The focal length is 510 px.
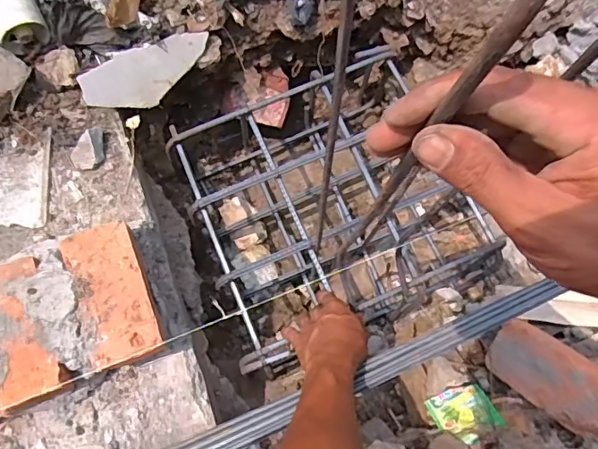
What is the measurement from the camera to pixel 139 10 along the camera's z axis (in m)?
0.710

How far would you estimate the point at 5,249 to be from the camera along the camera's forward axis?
2.033 feet

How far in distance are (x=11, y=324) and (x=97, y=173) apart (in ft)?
0.738

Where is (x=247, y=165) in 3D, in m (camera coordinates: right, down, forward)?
(-0.099, -0.113, 0.952)

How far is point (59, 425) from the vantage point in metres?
0.567

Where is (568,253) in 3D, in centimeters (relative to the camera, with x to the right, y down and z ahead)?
(11.0, 1.2, 21.4)

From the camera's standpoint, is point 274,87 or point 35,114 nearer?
point 35,114

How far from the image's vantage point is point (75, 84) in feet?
2.233

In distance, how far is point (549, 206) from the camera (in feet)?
0.692

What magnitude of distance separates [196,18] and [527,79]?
618mm

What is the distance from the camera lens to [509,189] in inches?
8.54

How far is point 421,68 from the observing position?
0.903 metres

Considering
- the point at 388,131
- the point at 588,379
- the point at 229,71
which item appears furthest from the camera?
the point at 229,71

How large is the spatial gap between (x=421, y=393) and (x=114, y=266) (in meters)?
0.456

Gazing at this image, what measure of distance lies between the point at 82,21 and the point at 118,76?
8.1 cm

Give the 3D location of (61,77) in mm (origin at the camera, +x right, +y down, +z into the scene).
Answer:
(-328, -203, 676)

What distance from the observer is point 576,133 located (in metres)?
0.205

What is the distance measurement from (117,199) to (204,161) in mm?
297

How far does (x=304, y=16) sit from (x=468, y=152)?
607 mm

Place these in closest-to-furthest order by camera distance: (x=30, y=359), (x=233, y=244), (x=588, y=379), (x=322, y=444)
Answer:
(x=322, y=444)
(x=30, y=359)
(x=588, y=379)
(x=233, y=244)

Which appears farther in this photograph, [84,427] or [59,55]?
[59,55]

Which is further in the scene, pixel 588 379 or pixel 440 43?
pixel 440 43

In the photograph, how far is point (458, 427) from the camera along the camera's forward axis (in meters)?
0.670
